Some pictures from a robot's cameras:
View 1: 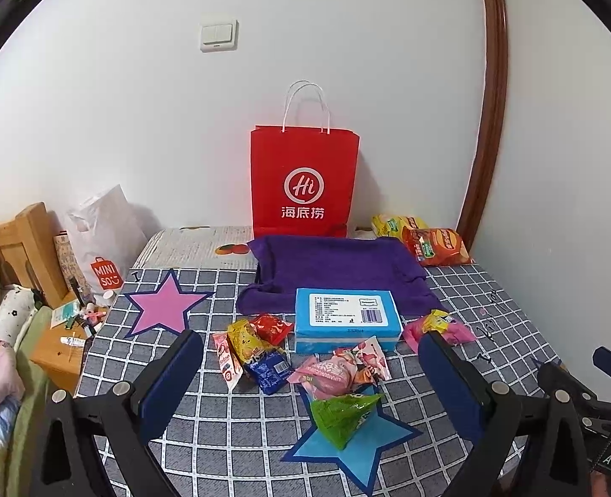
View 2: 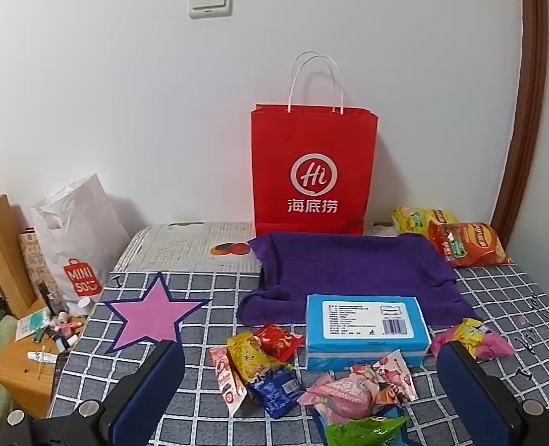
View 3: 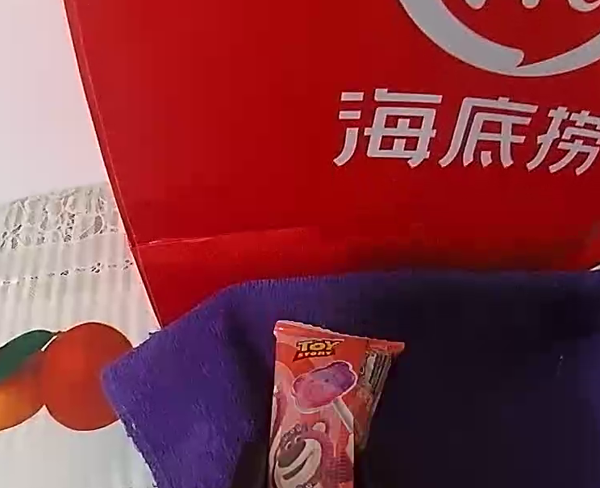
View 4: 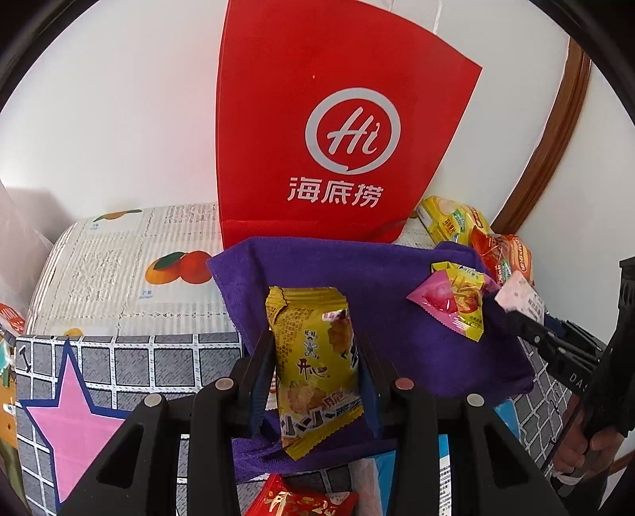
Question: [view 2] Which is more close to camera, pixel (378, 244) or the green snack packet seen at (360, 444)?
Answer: the green snack packet seen at (360, 444)

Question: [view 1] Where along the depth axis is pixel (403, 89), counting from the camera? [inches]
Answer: around 22.3 inches

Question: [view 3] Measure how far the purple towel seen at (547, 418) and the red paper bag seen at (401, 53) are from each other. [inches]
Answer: around 5.5 inches

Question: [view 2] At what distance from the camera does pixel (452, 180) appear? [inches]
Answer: around 27.4 inches

